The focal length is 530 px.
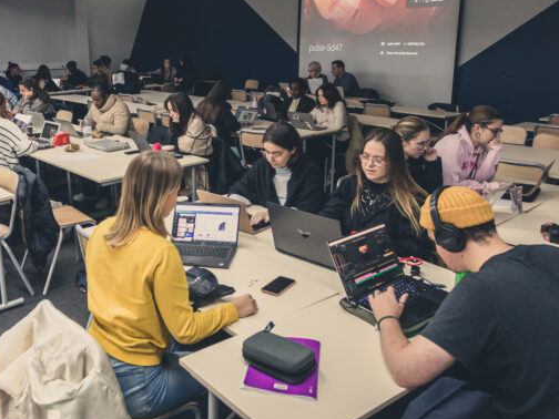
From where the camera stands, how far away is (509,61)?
7.74m

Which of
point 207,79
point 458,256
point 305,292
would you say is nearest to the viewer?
point 458,256

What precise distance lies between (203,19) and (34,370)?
1160 centimetres

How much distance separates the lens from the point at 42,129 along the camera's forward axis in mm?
5657

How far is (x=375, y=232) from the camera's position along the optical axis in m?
2.27

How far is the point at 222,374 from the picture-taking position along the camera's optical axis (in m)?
1.78

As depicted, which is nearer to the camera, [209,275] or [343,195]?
[209,275]

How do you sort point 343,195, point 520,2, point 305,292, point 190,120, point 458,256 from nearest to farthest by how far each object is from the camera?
point 458,256 < point 305,292 < point 343,195 < point 190,120 < point 520,2

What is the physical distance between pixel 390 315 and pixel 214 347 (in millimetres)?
631

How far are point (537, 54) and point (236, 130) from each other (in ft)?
14.9

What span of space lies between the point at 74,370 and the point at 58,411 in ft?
0.40

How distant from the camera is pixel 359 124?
22.8 feet

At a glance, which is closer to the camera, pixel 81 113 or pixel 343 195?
pixel 343 195

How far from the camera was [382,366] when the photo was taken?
1857 millimetres

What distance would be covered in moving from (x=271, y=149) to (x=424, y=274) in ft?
3.92

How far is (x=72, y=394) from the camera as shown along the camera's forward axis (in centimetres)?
156

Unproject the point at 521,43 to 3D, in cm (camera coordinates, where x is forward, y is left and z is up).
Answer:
(759, -337, 235)

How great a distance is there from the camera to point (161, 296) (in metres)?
1.88

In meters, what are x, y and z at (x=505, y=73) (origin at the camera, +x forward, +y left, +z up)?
(7.81, -3.23, 1.98)

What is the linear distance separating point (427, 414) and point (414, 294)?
99 cm

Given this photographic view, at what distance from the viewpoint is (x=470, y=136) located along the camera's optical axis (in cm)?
389

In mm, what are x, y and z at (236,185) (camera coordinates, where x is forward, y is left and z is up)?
(3489, 291, 165)

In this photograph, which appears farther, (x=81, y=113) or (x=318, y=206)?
(x=81, y=113)
